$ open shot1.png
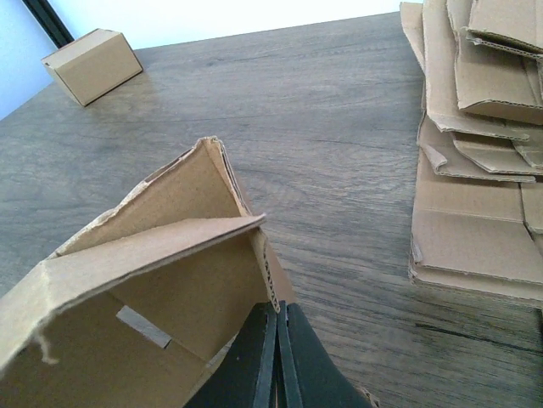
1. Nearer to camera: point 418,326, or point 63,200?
The closer one is point 418,326.
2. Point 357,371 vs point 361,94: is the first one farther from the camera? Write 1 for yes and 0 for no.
0
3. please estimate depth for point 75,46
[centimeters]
Estimated at 51.2 cm.
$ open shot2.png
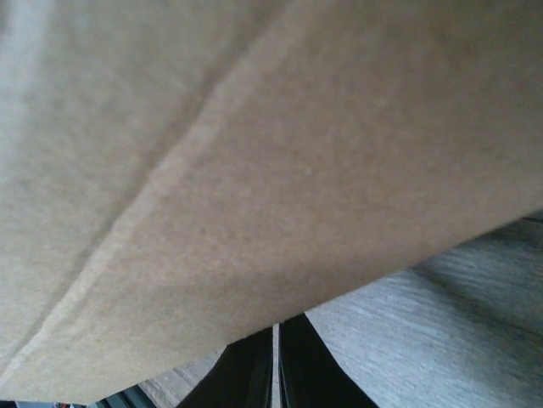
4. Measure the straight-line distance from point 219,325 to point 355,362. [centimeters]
8.3 cm or so.
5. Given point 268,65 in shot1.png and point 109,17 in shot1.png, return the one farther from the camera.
I think point 109,17 in shot1.png.
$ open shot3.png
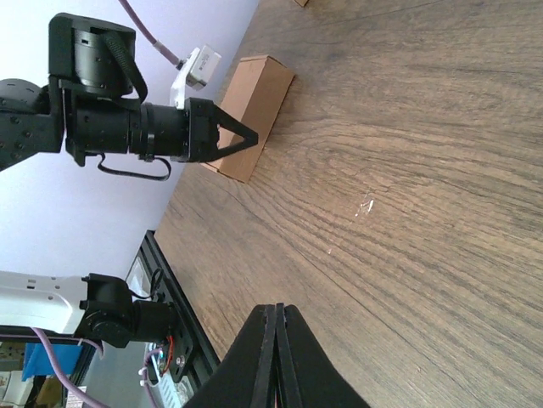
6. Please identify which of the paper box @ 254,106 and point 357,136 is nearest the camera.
Point 357,136, it seems.
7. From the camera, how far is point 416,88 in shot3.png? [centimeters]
31.9 cm, roughly.
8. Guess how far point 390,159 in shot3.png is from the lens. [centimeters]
Its depth is about 31.8 cm.
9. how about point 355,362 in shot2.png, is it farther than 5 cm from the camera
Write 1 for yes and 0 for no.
1
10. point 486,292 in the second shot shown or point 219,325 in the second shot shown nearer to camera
Closer: point 219,325 in the second shot shown
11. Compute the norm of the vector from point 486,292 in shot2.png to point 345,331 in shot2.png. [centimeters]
Just about 5.3 cm.
